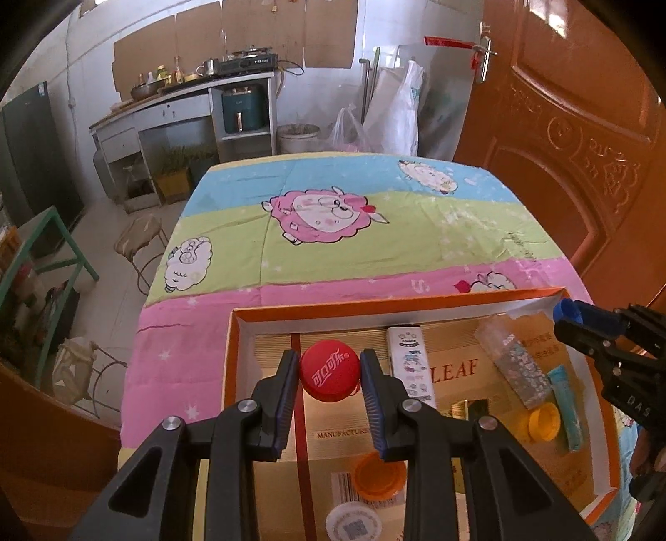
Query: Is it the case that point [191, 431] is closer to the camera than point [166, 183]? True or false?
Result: true
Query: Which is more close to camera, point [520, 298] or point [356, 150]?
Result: point [520, 298]
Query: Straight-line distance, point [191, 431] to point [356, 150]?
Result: about 1175mm
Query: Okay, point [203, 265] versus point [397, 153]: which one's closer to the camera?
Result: point [203, 265]
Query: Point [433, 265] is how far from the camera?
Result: about 227mm
